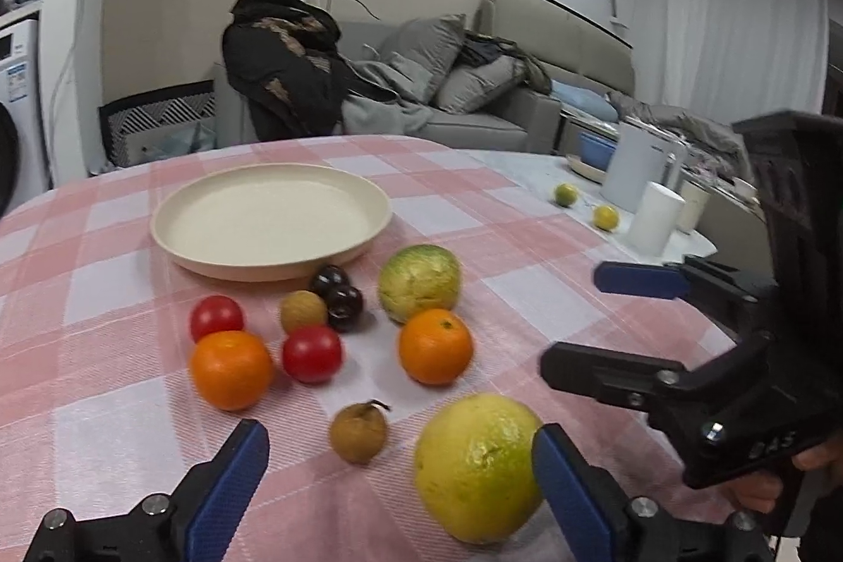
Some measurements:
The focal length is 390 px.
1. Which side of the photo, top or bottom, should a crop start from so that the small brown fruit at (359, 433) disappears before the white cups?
bottom
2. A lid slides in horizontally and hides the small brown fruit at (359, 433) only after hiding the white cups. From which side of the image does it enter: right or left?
right
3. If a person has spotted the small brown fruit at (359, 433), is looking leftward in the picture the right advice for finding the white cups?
no
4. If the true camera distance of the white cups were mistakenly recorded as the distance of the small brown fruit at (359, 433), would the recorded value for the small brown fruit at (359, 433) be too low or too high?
too high
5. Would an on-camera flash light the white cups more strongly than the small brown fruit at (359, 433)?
no
